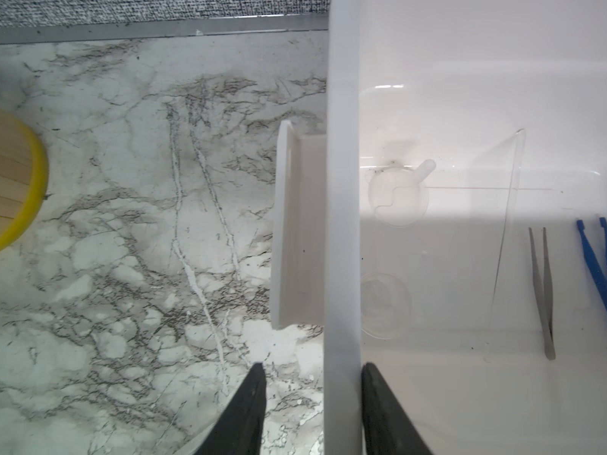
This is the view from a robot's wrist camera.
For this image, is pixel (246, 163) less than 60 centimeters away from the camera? Yes
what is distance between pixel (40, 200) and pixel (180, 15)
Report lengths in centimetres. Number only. 26.9
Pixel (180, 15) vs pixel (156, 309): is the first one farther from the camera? Yes
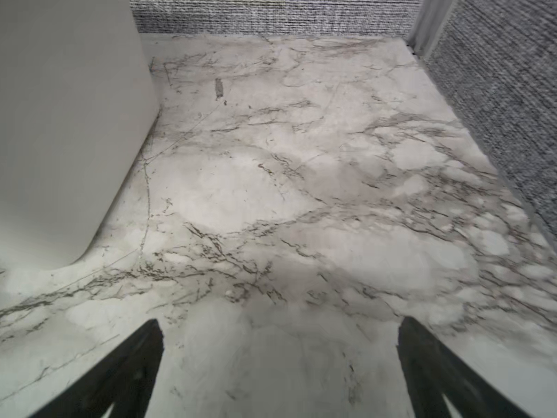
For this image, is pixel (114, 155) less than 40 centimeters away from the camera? Yes
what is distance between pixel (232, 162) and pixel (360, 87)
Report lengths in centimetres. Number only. 20.1
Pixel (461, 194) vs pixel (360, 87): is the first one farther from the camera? No
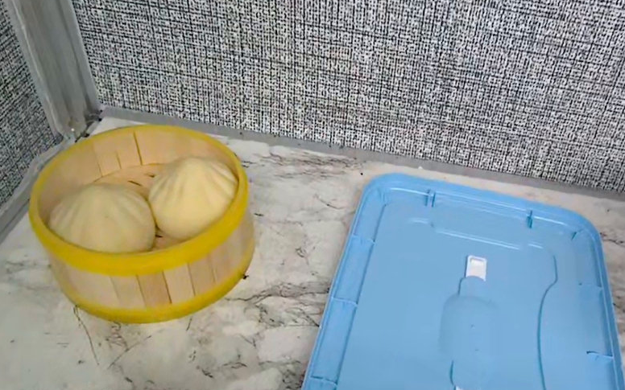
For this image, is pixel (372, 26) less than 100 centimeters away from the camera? Yes
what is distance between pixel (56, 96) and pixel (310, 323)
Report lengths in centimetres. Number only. 40.9
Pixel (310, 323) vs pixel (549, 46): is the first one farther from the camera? No
